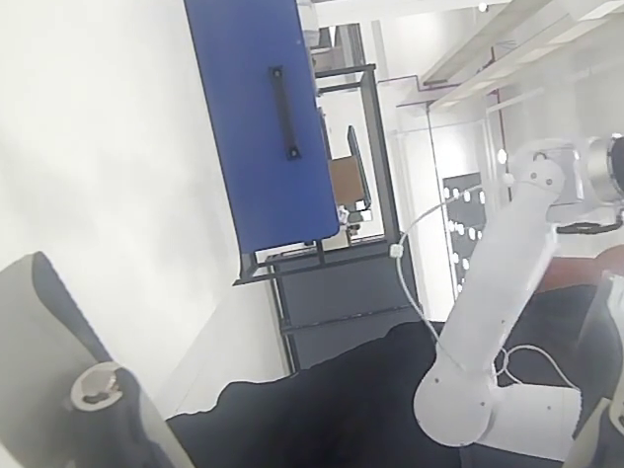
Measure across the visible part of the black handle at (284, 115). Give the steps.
Actual size ≈ 13.7 cm
Edges: (274, 67), (294, 159)
Size in the image = √((294 − 274)² + (159 − 67)²) = 94 px
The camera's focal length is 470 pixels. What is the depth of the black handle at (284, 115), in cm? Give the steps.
Distance from the camera = focal length × actual size / size in the image = 470 × 13.7 / 94 = 68.5 cm
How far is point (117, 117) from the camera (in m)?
0.329
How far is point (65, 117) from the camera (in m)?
0.255
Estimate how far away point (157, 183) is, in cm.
38.2
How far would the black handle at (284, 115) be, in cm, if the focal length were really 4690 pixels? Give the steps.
Distance from the camera = focal length × actual size / size in the image = 4690 × 13.7 / 94 = 683.5 cm
